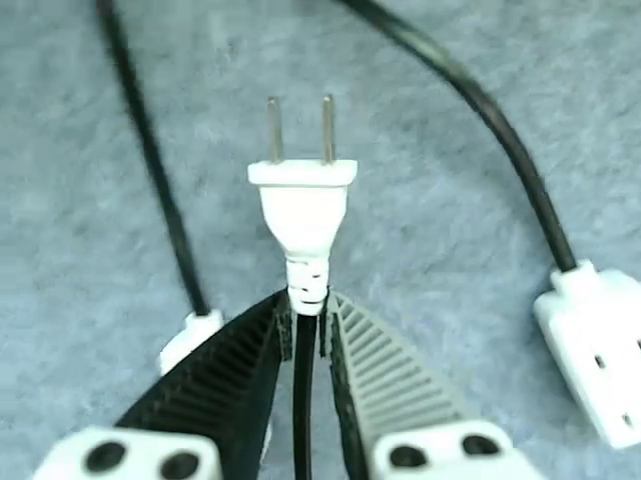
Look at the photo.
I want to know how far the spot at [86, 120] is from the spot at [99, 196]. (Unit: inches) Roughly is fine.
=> 1 inch
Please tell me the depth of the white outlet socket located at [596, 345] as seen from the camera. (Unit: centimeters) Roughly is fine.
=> 13 centimeters
